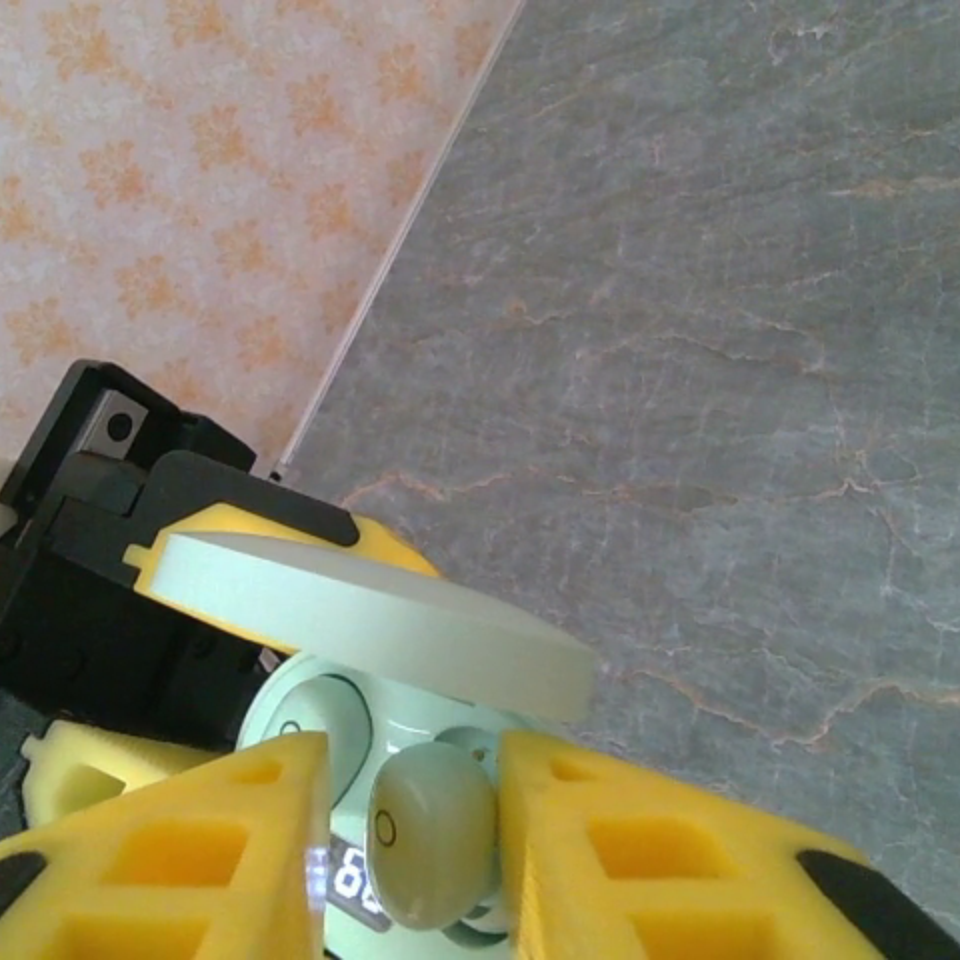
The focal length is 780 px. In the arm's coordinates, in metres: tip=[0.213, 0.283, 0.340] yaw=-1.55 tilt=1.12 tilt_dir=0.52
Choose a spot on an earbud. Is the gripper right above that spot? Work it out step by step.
Earbud: at (431, 821)
Going straight down, the gripper lands at: (417, 767)
Offset right in the image ~ 0.007 m
Offset up in the image ~ -0.006 m
Image right, in the arm's axes = (cos(yaw), sin(yaw)) = (cos(-1.55), sin(-1.55)) = (0.021, -1.000)
Image up, in the arm's axes = (-sin(yaw), cos(yaw)) = (1.000, 0.021)
Move = offset right * image right + offset up * image up = 0.007 * (0.021, -1.000) + (-0.006) * (1.000, 0.021) = (-0.006, -0.007) m
Target = tip + move = (0.213, 0.283) + (-0.006, -0.007) = (0.207, 0.276) m
Distance to move = sqrt((-0.006)**2 + (-0.007)**2) = 0.009 m
Lined up (within 0.02 m)? 0.009 < 0.02, so yes
